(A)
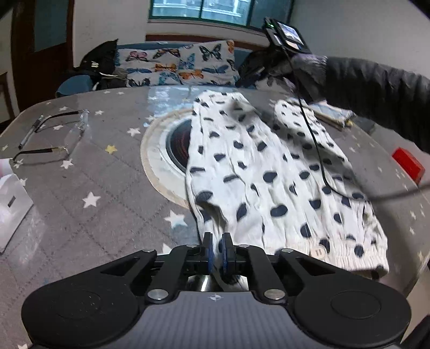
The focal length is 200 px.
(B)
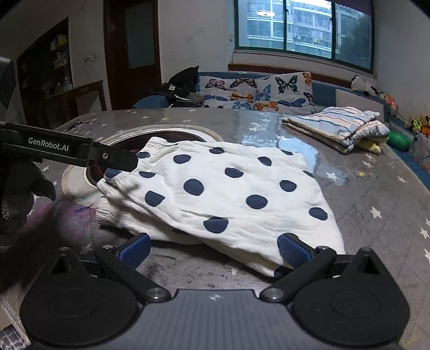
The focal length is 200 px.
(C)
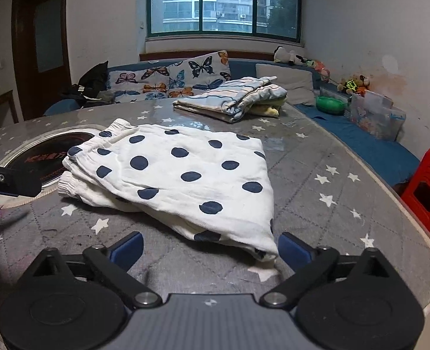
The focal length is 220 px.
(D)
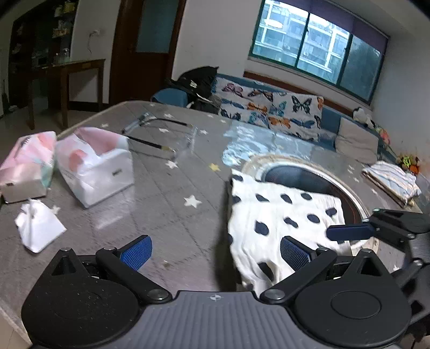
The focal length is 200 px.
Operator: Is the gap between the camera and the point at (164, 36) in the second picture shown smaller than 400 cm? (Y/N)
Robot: Y.
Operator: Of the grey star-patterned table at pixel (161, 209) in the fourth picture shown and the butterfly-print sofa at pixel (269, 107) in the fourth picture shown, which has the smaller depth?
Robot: The closer one is the grey star-patterned table.
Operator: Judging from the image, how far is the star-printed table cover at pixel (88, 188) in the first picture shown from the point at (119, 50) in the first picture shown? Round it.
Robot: Somewhere around 180 cm.
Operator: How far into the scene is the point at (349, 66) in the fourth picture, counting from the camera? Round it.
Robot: The depth is 203 cm.
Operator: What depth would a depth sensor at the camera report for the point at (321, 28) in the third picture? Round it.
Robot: 193 cm.
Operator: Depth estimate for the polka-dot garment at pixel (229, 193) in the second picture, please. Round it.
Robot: Somewhere near 19 cm.
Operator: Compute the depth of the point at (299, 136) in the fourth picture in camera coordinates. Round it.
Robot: Roughly 178 cm from the viewpoint.
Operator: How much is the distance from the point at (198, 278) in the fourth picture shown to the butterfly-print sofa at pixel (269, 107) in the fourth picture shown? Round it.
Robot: About 186 cm, straight-line.
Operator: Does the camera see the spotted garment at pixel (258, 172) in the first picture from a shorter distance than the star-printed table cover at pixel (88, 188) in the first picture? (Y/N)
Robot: N.
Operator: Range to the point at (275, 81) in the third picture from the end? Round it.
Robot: I'd estimate 162 cm.
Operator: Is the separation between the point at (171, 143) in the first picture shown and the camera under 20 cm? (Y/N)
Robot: N.
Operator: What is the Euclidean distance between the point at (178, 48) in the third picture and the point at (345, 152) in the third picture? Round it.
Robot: 248 cm or so.
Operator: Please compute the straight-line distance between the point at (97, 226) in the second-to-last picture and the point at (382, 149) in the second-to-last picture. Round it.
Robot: Roughly 151 cm.
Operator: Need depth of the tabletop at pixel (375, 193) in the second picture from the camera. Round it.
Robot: 24 cm or so.
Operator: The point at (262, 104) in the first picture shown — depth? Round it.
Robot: About 51 cm from the camera.
